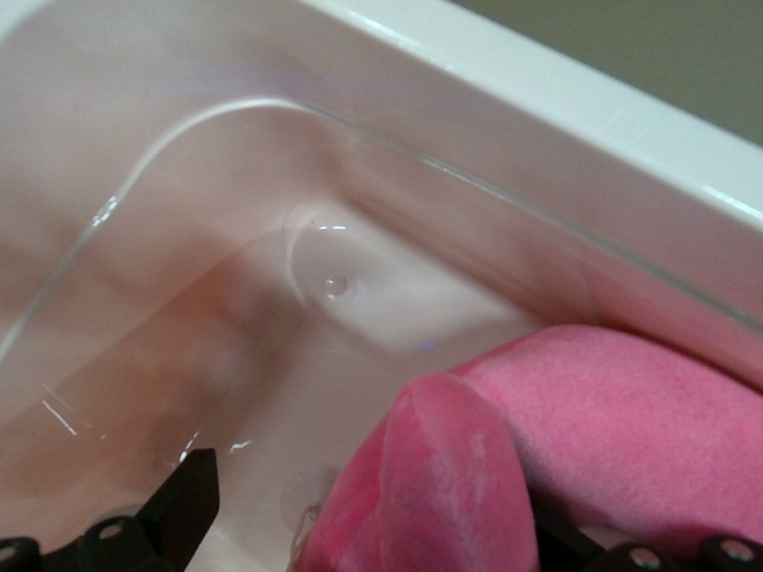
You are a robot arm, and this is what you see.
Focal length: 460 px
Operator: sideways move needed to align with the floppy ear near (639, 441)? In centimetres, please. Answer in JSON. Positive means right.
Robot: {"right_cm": 7.0}
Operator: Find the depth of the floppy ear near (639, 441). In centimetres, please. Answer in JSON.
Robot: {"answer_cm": 10.7}
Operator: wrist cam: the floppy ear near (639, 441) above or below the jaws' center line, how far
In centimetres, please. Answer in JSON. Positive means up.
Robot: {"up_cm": 3.0}
